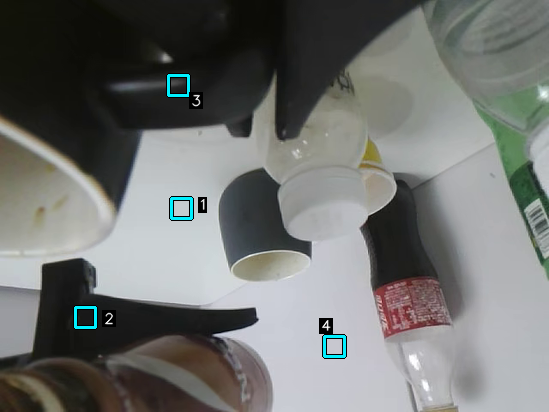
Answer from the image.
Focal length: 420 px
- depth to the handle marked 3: 69 millimetres
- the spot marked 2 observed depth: 165 millimetres
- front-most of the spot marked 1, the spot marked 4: the spot marked 1
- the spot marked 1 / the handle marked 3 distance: 377 millimetres
